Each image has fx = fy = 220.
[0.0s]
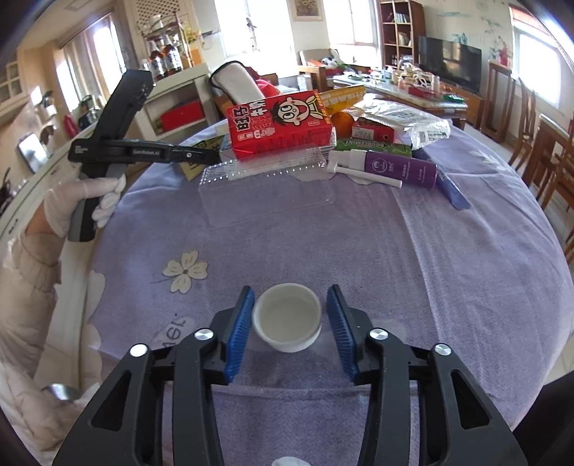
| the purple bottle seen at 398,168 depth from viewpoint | 0.183 meters |
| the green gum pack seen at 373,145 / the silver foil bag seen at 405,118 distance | 0.072 meters |
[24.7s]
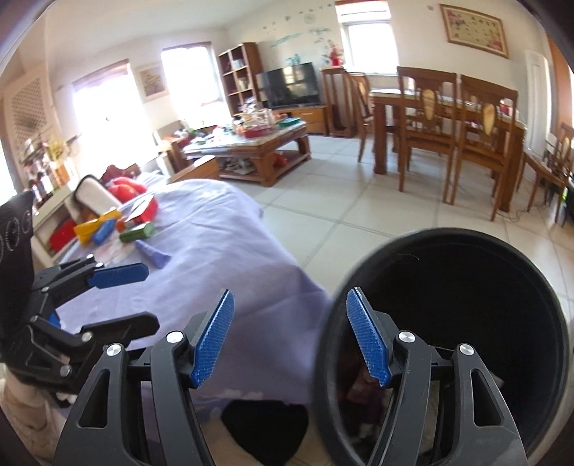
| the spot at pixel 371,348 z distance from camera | 0.078 meters |
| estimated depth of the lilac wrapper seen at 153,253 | 0.288 meters |
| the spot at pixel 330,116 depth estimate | 3.002 meters |
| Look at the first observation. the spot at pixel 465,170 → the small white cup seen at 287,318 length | 0.278 meters |
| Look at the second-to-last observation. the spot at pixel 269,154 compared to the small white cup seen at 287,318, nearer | the small white cup seen at 287,318 |
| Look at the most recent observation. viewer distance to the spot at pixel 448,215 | 1.329 meters |
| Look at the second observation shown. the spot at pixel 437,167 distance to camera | 1.896 meters |
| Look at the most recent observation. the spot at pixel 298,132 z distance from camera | 2.181 meters |
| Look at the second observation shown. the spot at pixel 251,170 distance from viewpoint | 2.251 meters |
